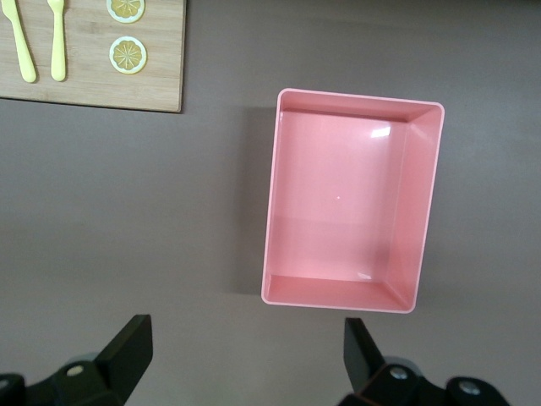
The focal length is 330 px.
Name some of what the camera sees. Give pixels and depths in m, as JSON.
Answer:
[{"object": "bin", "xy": [427, 204], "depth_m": 0.493}]

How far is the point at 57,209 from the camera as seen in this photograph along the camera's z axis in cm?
57.6

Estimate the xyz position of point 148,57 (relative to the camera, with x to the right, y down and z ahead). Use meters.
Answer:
(-0.203, -0.239, 0.531)

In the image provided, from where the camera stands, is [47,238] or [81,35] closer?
[81,35]

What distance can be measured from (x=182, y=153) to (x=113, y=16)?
0.24 meters

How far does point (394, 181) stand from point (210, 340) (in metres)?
0.45

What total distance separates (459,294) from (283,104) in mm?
476

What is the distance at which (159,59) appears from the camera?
53.2 centimetres

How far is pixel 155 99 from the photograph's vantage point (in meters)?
0.54

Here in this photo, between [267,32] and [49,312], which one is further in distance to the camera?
[49,312]

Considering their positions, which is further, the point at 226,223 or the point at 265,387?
the point at 265,387

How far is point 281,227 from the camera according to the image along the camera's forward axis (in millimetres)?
587

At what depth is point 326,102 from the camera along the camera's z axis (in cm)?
50.4

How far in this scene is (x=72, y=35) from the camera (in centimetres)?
52.3

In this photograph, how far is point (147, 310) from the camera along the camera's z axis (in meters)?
0.60

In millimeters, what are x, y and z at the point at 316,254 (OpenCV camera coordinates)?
(80, 90, 595)

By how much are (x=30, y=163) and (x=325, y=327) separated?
1.989 ft

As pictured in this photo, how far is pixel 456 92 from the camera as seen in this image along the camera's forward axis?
559 mm
